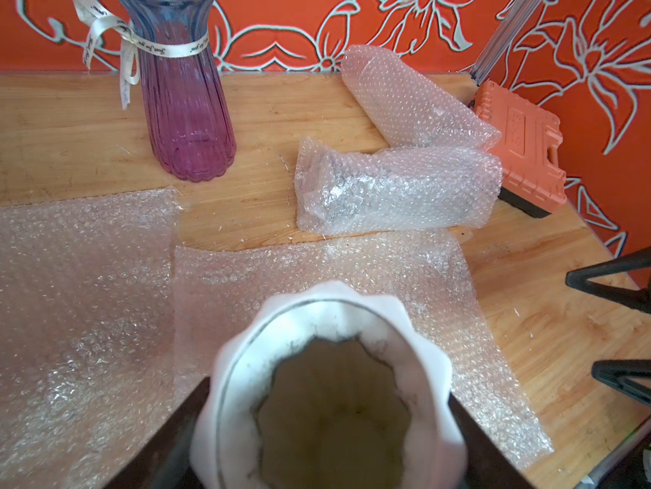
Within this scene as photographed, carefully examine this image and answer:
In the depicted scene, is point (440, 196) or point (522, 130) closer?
point (440, 196)

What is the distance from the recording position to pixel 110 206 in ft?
1.099

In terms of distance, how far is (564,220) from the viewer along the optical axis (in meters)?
0.534

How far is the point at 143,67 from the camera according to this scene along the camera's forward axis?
26.4 centimetres

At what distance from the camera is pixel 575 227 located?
1.749ft

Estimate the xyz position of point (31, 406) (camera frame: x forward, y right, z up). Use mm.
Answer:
(244, -259, -134)

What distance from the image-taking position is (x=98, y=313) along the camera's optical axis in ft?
0.934

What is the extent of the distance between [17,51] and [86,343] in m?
0.435

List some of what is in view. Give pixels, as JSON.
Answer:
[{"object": "purple glass vase", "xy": [187, 119]}]

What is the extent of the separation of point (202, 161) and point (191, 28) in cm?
13.7

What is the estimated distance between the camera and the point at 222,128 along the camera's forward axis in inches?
13.22

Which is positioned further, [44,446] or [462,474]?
[44,446]

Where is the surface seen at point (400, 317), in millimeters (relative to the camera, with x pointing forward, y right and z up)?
(85, 23, -21)

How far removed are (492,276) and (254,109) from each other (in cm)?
46.8

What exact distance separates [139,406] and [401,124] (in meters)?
0.485

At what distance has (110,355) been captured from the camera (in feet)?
0.894

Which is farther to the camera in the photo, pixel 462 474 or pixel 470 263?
pixel 470 263

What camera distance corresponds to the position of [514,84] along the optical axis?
2.236 feet
